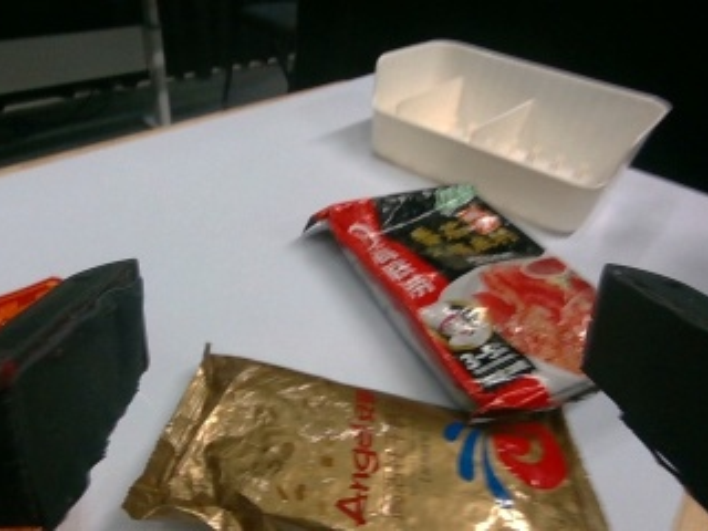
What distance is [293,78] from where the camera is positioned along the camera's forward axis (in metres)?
1.632

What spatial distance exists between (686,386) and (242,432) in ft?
0.574

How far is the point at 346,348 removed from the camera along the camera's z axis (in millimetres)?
288

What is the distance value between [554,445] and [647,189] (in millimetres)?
389

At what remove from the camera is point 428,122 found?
0.507m

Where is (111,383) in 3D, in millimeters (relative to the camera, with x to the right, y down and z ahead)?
(-39, 19, 74)

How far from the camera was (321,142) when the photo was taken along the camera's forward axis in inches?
19.99

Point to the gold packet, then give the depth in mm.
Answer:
(350, 465), 201 mm

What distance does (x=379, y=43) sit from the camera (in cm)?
139.6

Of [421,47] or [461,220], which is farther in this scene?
[421,47]

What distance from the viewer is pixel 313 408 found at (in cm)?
22.0

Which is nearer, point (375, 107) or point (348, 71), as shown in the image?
point (375, 107)

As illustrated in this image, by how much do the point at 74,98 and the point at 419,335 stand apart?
2256mm

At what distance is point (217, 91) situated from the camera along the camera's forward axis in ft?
7.344

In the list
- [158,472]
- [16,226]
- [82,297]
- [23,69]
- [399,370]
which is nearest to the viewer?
[82,297]

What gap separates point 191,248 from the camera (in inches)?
13.46

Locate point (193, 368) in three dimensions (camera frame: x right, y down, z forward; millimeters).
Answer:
(-89, 57, 261)

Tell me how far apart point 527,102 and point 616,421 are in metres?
0.324
